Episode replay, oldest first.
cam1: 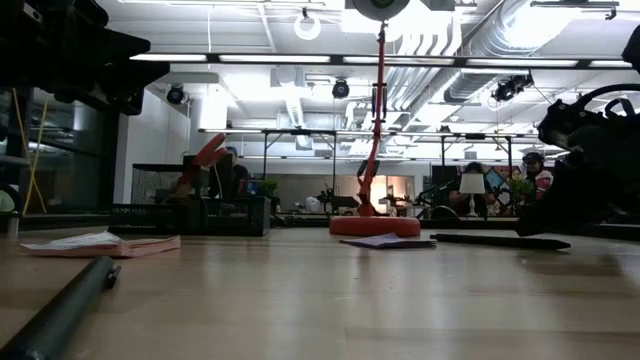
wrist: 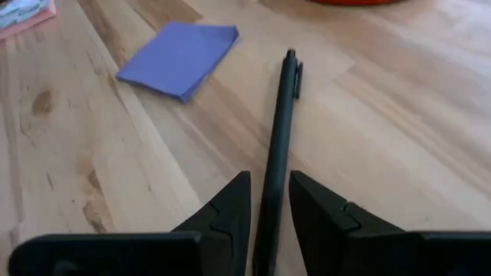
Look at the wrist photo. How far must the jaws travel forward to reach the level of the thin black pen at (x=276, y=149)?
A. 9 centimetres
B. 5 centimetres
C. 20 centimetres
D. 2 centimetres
D. 2 centimetres
